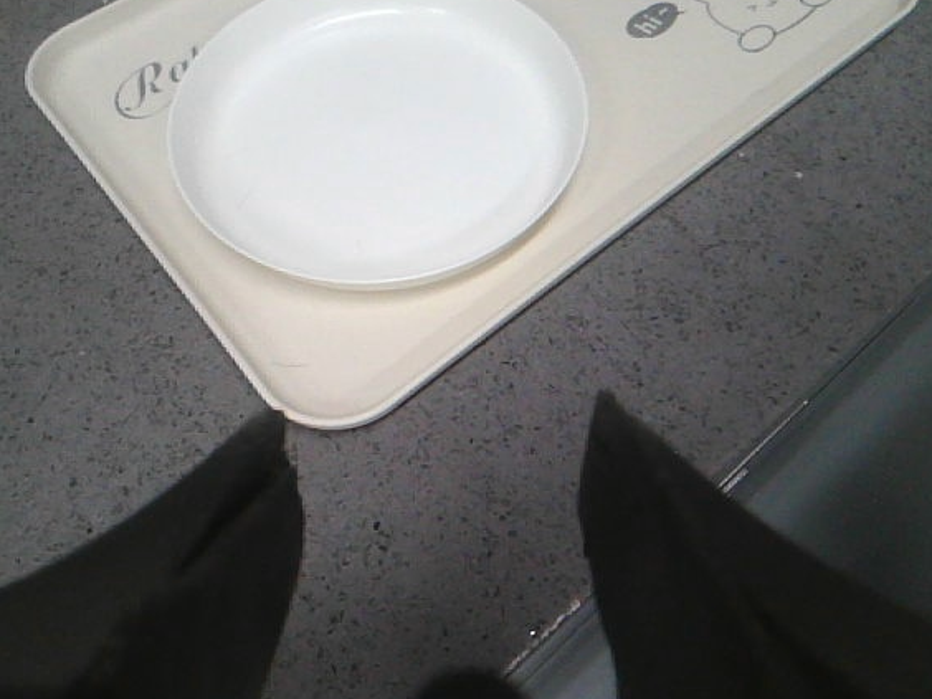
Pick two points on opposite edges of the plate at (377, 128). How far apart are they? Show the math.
Physical size ≈ 18.2 cm
Edge pixels: (169, 129), (585, 129)
Apparent size = 585 - 169 = 416 px
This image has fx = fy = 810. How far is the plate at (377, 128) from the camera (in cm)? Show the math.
Distance = focal length · physical size / apparent size = 810 · 18.2 / 416 = 35.4 cm
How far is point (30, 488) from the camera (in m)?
0.292
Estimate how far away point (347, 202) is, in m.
0.351
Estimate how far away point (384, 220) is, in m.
0.345
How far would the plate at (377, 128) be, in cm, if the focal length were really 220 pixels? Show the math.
Distance = focal length · physical size / apparent size = 220 · 18.2 / 416 = 9.6 cm
